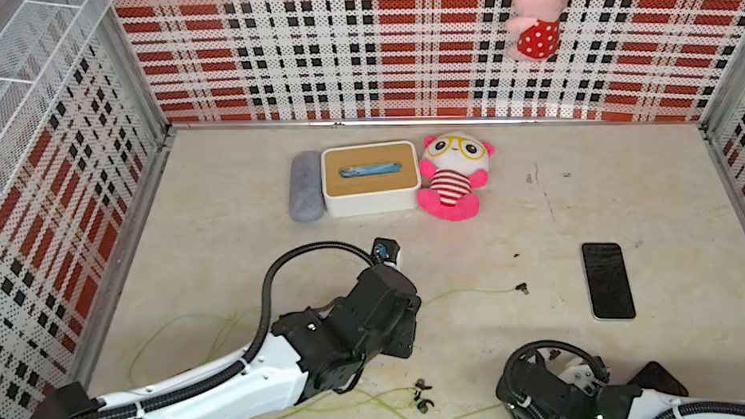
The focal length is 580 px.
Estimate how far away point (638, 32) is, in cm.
111.5
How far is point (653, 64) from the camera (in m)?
1.175
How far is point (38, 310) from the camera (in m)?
0.882
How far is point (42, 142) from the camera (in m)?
0.895
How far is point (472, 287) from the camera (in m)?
0.993
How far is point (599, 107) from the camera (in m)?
1.269
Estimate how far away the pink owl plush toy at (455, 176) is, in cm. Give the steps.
Physical size ≈ 17.9 cm
Edges: (451, 222), (459, 130)
Size in pixels = √((459 − 451)² + (222 − 130)²) = 92 px
Depth = focal length × physical size ÷ size in pixels = 580 × 17.9 ÷ 92 = 112.8 cm
